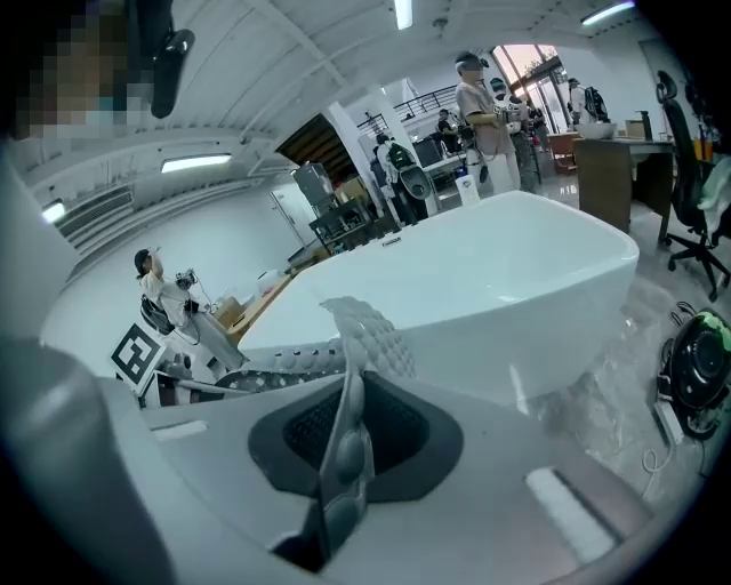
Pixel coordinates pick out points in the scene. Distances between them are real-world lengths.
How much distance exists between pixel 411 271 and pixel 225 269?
3.557 meters

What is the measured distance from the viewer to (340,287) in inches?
43.93

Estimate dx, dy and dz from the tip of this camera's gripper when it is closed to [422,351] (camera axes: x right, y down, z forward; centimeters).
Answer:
(13.8, 8.9, 26.3)

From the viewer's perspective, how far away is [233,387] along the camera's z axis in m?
0.163

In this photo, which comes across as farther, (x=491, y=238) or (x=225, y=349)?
(x=225, y=349)

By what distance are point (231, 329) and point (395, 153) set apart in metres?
2.744

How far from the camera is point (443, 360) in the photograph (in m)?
0.377

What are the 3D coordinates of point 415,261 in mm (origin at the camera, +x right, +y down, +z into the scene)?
(268, -146, 888)

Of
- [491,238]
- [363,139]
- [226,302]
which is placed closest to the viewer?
[491,238]

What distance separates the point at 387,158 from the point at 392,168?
0.500 ft

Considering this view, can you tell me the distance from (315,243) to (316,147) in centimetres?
279.8

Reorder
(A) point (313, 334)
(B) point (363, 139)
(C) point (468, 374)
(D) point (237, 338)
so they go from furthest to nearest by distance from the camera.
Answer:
(B) point (363, 139) > (D) point (237, 338) > (A) point (313, 334) > (C) point (468, 374)

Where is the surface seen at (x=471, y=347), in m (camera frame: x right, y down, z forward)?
(0.234, 0.130, 0.334)

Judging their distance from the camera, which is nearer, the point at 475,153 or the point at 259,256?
the point at 475,153

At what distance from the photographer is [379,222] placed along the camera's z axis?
317.1cm

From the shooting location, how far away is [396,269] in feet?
3.081

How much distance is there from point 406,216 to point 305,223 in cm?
395.4

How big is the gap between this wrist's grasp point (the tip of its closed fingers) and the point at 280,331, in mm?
944

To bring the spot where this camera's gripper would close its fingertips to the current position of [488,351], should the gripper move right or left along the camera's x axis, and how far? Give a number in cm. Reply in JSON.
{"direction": "right", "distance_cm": 28.7}

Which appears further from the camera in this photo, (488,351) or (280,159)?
(280,159)

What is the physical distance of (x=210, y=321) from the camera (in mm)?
1409

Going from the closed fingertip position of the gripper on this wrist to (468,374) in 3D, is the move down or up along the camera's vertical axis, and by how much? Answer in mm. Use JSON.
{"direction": "down", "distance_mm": 177}

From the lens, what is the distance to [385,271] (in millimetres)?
969

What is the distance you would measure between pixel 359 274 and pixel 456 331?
0.770 m

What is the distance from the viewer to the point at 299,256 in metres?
4.616

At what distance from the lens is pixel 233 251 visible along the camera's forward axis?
306.7cm

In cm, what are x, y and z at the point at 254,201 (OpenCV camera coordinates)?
(-281.1, -222.1, 370.9)
